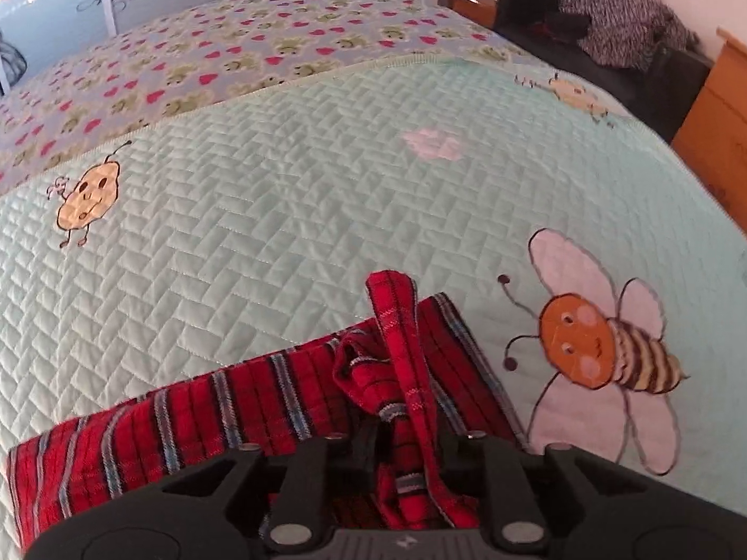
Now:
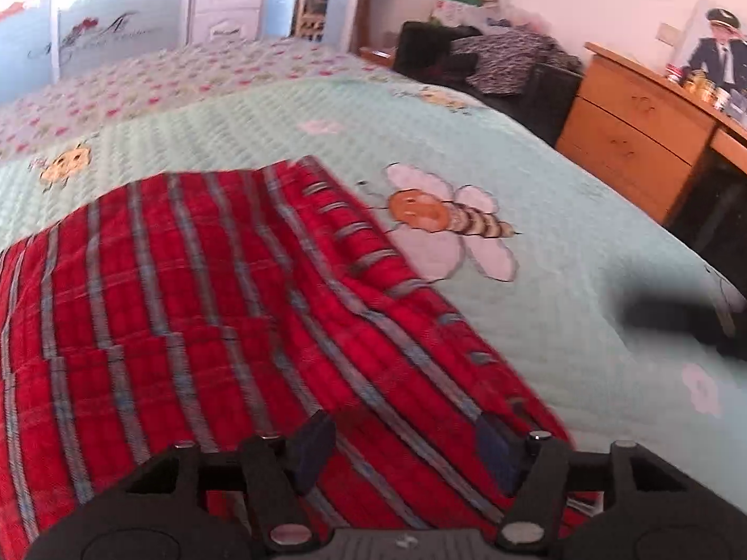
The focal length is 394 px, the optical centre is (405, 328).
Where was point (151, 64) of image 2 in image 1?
[211, 17]
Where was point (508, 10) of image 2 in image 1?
out of view
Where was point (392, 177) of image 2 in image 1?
[541, 264]
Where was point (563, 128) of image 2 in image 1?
[684, 121]
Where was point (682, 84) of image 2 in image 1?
out of view
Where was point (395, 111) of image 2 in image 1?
[528, 117]
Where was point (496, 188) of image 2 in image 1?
[659, 278]
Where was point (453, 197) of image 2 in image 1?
[618, 309]
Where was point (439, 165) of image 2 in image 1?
[594, 231]
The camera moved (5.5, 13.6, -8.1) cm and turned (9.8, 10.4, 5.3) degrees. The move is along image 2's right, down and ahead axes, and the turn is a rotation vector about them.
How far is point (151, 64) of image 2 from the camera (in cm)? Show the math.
Same point in image 1: (211, 17)
Lens distortion: too large to triangulate
Depth by eye ≈ 61.7 cm
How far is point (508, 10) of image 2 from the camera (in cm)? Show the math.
Same point in image 1: out of view, so can't triangulate
Depth by eye ≈ 123.1 cm
